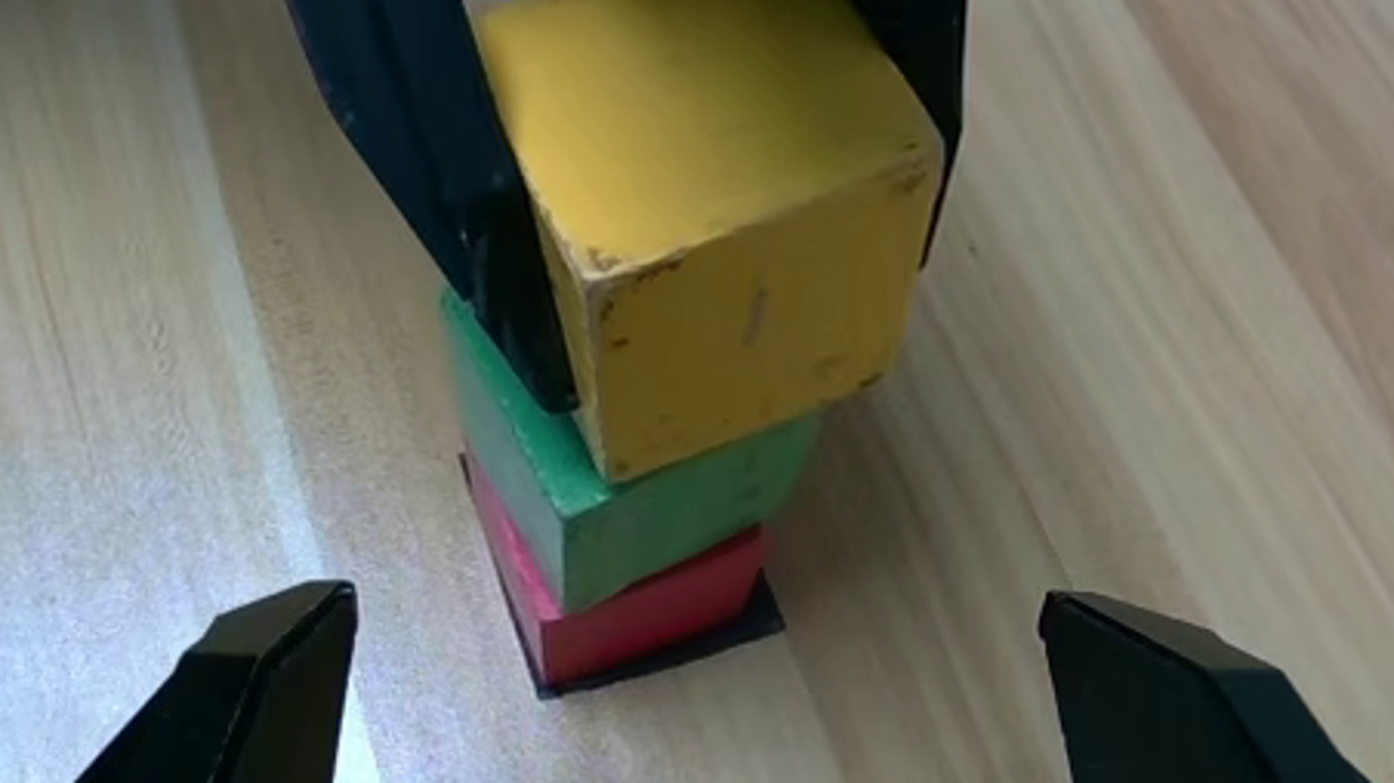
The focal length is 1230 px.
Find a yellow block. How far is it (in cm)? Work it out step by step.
Location: (726, 152)
Edge pixels: (547, 248), (925, 113)
Size in pixels = √((925 − 547)² + (248 − 113)²) = 401 px
Actual size ≈ 4.1 cm
Depth = focal length × actual size ÷ size in pixels = 1230 × 4.1 ÷ 401 = 12.6 cm
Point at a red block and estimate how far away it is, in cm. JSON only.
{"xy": [698, 593], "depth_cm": 20.8}
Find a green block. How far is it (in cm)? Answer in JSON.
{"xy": [602, 537], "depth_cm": 16.6}
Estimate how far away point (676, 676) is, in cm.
22.8
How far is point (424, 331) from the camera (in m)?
0.26
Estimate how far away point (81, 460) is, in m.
0.24
